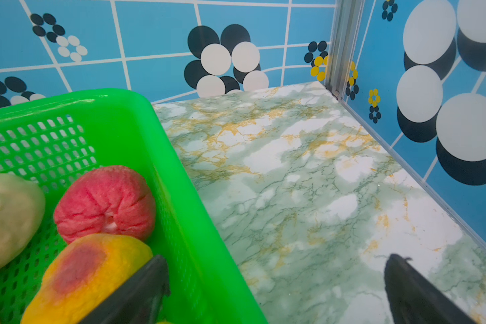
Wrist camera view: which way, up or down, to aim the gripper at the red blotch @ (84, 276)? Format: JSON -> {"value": "down"}
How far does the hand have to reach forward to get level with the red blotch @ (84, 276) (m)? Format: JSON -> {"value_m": 0.022}
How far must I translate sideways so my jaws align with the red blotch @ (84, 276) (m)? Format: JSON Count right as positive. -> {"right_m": -0.110}
